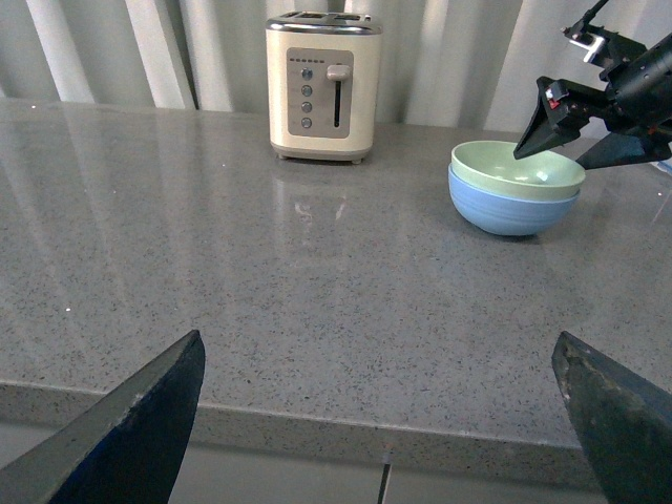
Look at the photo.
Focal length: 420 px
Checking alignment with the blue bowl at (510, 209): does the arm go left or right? right
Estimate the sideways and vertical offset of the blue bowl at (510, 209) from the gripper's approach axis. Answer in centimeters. 16.0 right, 9.1 down
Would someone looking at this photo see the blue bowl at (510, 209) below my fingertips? no
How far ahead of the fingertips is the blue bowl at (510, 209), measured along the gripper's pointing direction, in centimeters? 29.5
